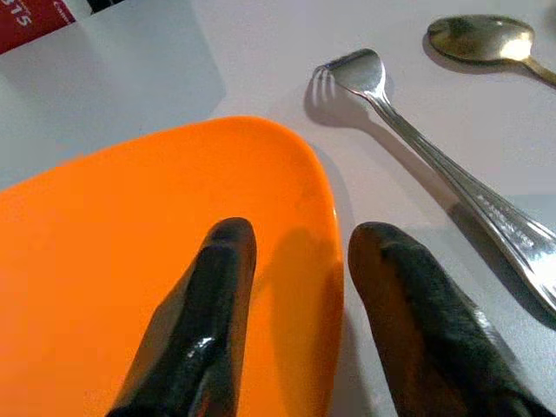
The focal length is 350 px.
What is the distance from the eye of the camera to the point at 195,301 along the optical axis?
0.065 metres

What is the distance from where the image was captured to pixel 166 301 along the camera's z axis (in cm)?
6.7

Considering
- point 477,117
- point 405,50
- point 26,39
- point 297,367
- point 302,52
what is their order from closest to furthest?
1. point 297,367
2. point 477,117
3. point 405,50
4. point 302,52
5. point 26,39

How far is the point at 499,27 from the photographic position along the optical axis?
18.4 centimetres

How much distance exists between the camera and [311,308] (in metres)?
0.106

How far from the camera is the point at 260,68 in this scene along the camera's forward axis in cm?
24.3

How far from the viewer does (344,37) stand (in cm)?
23.4

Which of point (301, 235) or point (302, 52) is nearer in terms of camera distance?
point (301, 235)

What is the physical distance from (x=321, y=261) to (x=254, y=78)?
157 mm

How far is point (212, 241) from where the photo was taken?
81 millimetres

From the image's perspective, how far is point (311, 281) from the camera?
4.50 inches

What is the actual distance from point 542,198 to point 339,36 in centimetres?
17.1

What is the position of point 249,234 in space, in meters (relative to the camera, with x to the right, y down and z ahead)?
(-0.008, 0.008, 0.092)

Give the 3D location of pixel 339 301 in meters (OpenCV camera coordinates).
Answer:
(0.018, 0.031, 0.108)

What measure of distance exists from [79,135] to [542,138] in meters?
0.276

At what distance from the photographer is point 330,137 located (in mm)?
167

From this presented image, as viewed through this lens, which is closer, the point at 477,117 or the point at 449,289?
the point at 449,289

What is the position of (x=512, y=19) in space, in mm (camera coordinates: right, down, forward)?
(126, -99, 188)

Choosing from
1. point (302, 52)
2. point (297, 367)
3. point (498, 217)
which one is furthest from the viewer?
point (302, 52)

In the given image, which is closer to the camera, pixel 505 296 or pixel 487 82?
pixel 505 296

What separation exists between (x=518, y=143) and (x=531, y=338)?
3.05 inches

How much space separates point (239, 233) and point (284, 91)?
143 millimetres
